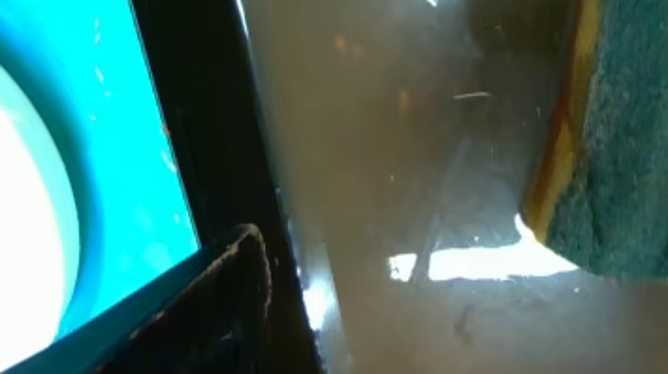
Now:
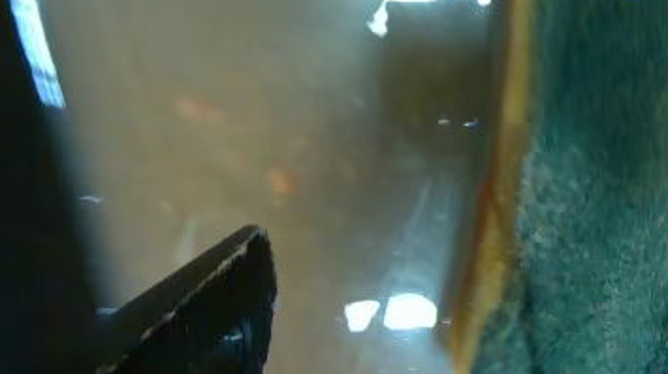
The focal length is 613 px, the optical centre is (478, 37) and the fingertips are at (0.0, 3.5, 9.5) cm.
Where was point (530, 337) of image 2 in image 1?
[592, 202]
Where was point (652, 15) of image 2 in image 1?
out of view
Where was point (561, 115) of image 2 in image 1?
[619, 47]
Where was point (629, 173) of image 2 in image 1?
[665, 86]
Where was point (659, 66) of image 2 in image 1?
out of view
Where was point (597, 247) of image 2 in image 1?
[641, 137]
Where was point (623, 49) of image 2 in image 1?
[664, 1]
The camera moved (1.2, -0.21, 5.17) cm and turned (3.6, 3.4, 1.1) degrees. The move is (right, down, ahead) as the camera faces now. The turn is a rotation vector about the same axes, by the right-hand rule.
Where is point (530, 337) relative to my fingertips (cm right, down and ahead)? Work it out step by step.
Same point in image 1: (592, 202)
Lens distortion: small
With the camera's turn undone = (592, 202) rotated by (-3.6, -3.4, -1.1) degrees = (560, 240)
Disparity in y = 240 − 337 = -97 px
Pixels from centre = 240 − 37 = 203 px
Depth = (focal length × move down − pixels from centre × move ahead) ÷ disparity = (613 × (-0.21) − 203 × 5.17) ÷ (-97) = (-128.73 − 1049.51) ÷ (-97) = -1178.24 ÷ (-97) = 12.1 cm
Right of the camera = (x − centre x) × depth ÷ focal length = (530 − 478) × 12.1 ÷ 613 = 1.0 cm
Down from the camera = (y − centre y) × depth ÷ focal length = (337 − 37) × 12.1 ÷ 613 = 5.9 cm
From the fingertips = (right, down, depth) − fingertips = (1.0, 5.9, 12.1) − (0.0, 3.5, 9.5) = (1.0, 2.4, 2.6) cm
Between the fingers? no
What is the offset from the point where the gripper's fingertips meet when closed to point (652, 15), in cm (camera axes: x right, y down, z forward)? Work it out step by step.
Same point in image 1: out of view, so can't triangulate
Estimated depth ≈ 9.4 cm
Right of the camera = (x − centre x) × depth ÷ focal length = (652 − 478) × 9.4 ÷ 613 = 2.7 cm
Down from the camera = (y − centre y) × depth ÷ focal length = (15 − 37) × 9.4 ÷ 613 = -0.3 cm
From the fingertips = (right, down, depth) − fingertips = (2.7, -0.3, 9.4) − (0.0, 3.5, 9.5) = (2.7, -3.8, -0.1) cm
Between the fingers? no
